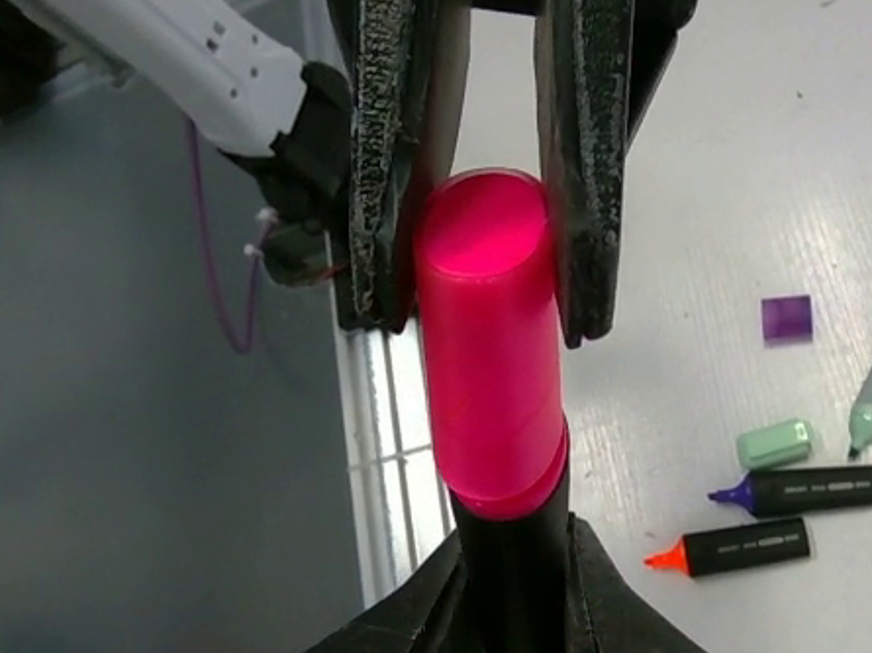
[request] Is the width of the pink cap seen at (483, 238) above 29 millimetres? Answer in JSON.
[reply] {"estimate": false}
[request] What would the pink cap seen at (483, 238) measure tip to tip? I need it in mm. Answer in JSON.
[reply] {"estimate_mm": 43}
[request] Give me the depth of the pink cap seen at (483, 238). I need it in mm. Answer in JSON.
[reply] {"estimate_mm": 80}
